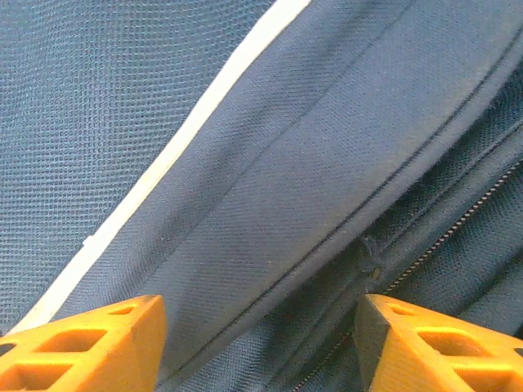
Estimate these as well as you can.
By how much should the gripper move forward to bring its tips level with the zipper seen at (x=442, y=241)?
about 0.010 m
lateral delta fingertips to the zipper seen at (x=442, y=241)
right by 0.053 m
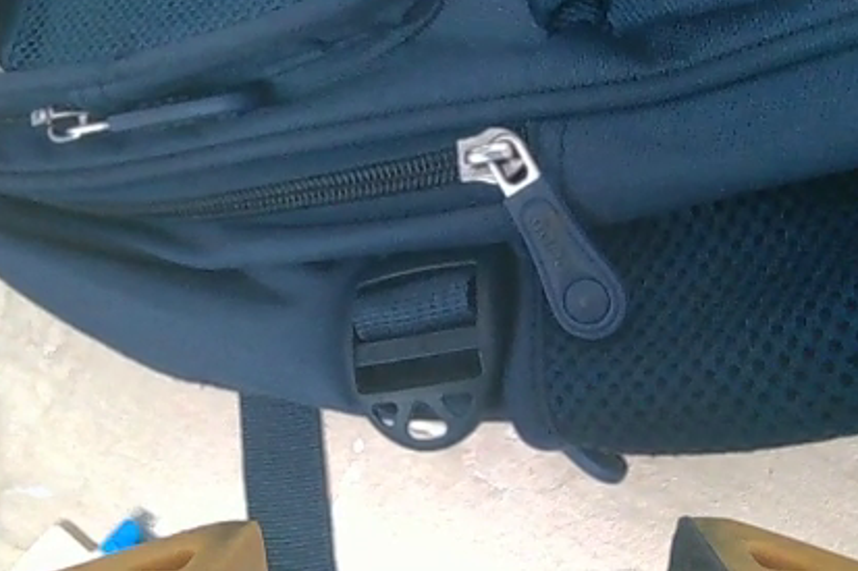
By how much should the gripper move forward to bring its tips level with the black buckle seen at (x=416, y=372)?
about 0.062 m
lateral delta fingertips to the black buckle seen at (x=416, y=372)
left by 0.011 m
